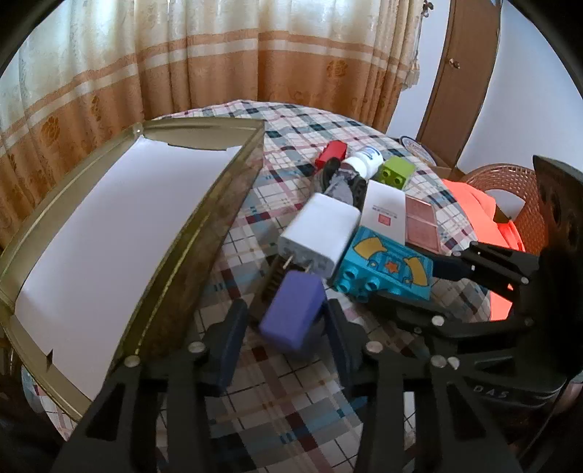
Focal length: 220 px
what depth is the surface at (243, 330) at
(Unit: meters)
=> It's roughly 0.100 meters from the lens.
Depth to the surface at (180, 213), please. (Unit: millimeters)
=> Close to 178 millimeters.
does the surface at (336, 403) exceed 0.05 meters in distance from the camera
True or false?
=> True
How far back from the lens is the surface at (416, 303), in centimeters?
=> The camera is 10.8 centimeters from the surface at (416, 303).
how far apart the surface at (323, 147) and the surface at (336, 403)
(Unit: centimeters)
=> Best guess: 29.8 centimeters.
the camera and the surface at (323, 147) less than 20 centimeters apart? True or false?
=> False
